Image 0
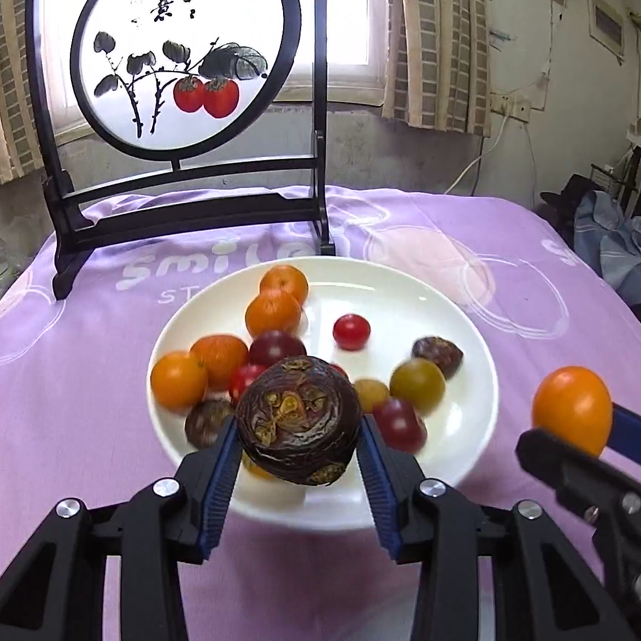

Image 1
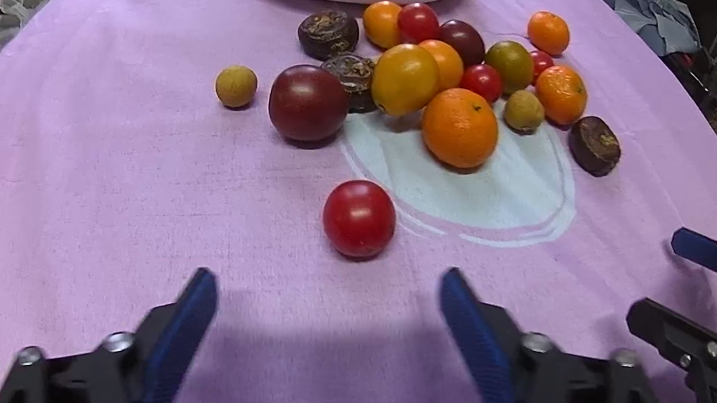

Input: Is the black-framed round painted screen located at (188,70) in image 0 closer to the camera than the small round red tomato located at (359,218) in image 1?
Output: no
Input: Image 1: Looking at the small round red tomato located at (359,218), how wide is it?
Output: 0.030 metres
